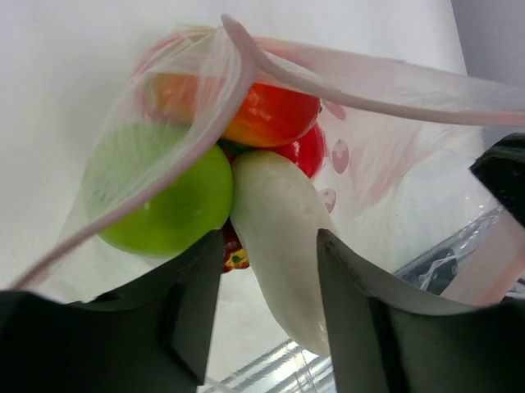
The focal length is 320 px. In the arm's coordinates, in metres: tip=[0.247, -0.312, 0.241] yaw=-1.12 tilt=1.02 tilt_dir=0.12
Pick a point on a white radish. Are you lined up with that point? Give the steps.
White radish: pixel (289, 229)
Spot straight below the gripper: (178, 227)
Error right in the picture ≈ 0.020 m
Error up in the picture ≈ 0.002 m
Picture right, in the arm's axes = (cos(yaw), sin(yaw)) = (cos(-1.12), sin(-1.12)) = (0.436, -0.900)
Picture up, in the arm's axes = (-sin(yaw), cos(yaw)) = (0.900, 0.436)
Move = error right × picture right + error up × picture up = 0.020 × (0.436, -0.900) + 0.002 × (0.900, 0.436) = (0.011, -0.017) m
New position = tip + move = (0.247, -0.312) + (0.011, -0.017) = (0.258, -0.329) m
Distance to move = √(0.011² + (-0.017)²) = 0.02025 m
Lined up (within 0.02 m)? 0.02025 ≥ 0.02, so no
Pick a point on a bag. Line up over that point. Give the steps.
Bag: pixel (376, 135)
Spot straight below the gripper: (178, 227)
Error right in the picture ≈ 0.281 m
Error up in the picture ≈ 0.130 m
Picture right, in the arm's axes = (cos(yaw), sin(yaw)) = (cos(-1.12), sin(-1.12)) = (0.436, -0.900)
Picture up, in the arm's axes = (-sin(yaw), cos(yaw)) = (0.900, 0.436)
Move = error right × picture right + error up × picture up = 0.281 × (0.436, -0.900) + 0.130 × (0.900, 0.436) = (0.240, -0.196) m
New position = tip + move = (0.247, -0.312) + (0.240, -0.196) = (0.487, -0.508) m
Distance to move = √(0.240² + (-0.196)²) = 0.310 m
Already lined up (within 0.02 m)? 0.310 ≥ 0.02, so no
